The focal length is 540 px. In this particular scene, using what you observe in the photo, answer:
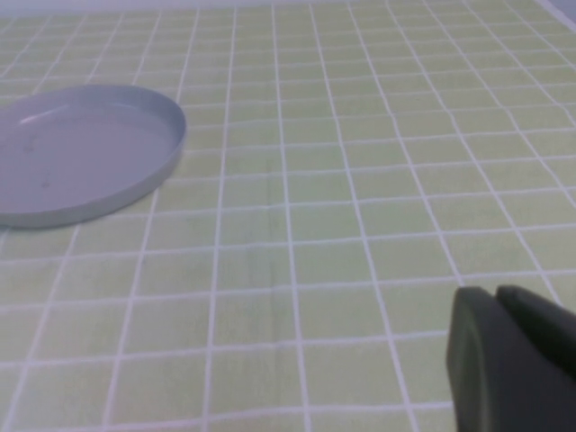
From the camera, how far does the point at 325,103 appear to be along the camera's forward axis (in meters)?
0.468

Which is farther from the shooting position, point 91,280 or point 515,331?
point 91,280

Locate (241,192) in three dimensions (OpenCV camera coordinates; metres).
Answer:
(-0.027, -0.021, 0.374)

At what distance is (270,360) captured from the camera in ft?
0.882

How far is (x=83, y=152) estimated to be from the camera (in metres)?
0.412

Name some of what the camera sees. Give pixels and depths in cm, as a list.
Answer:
- grey-blue plate [85, 153]: 41.1 cm

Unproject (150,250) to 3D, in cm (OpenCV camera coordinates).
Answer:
(-7.9, 1.7, 33.0)

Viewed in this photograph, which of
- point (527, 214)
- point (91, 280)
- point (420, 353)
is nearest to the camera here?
point (420, 353)

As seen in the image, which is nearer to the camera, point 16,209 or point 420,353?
point 420,353

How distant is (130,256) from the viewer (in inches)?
12.85

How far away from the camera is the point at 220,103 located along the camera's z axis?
1.544 feet

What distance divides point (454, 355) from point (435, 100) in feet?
1.273

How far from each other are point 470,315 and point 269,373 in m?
0.173

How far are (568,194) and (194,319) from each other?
0.856ft

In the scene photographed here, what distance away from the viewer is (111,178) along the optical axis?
38.7 cm

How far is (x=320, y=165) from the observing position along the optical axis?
39.7 cm

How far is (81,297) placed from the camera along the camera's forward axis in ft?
0.994
